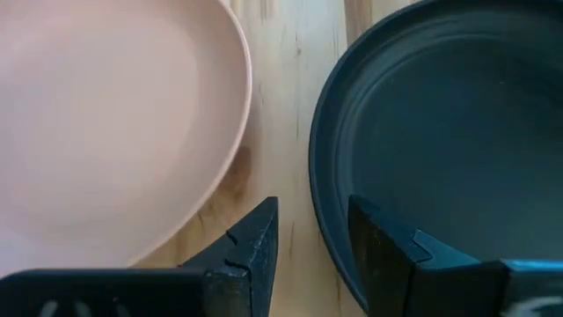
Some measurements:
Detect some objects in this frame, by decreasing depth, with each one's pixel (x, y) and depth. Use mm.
- pink plate: [120, 120], 171 mm
- black plate: [447, 116], 158 mm

